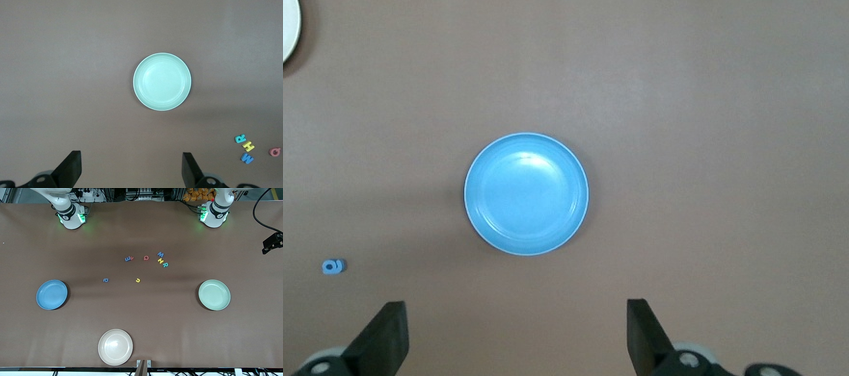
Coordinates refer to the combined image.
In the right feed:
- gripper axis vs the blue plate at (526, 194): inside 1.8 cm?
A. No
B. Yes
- A.
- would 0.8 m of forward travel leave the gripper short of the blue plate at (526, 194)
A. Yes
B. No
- B.
